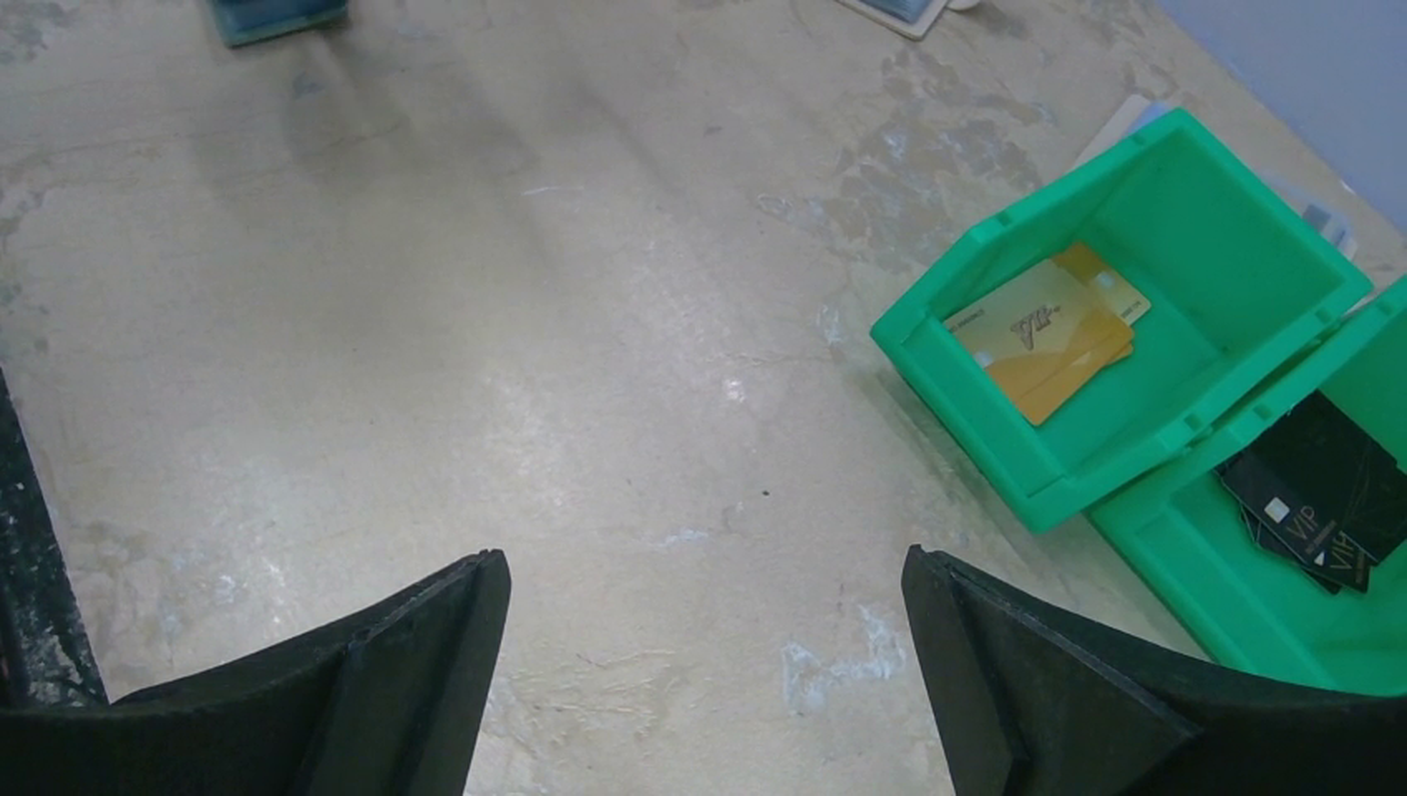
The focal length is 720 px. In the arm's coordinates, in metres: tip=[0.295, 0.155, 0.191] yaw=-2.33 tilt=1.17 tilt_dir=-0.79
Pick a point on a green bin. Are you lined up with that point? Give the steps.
Green bin: at (1248, 282)
Going straight down, the gripper lands at: (674, 665)
Offset right in the picture ≈ 0.279 m
Offset up in the picture ≈ 0.171 m
Picture right, in the arm's axes = (cos(yaw), sin(yaw)) = (cos(-2.33), sin(-2.33)) = (-0.688, -0.725)
Picture up, in the arm's axes = (-sin(yaw), cos(yaw)) = (0.725, -0.688)
Move = offset right · picture right + offset up · picture up = 0.279 · (-0.688, -0.725) + 0.171 · (0.725, -0.688) = (-0.068, -0.320) m
New position = tip + move = (0.295, 0.155) + (-0.068, -0.320) = (0.227, -0.165) m
Distance to move = √((-0.068)² + (-0.320)²) = 0.327 m
Lined up (within 0.02 m)? 0.327 ≥ 0.02, so no
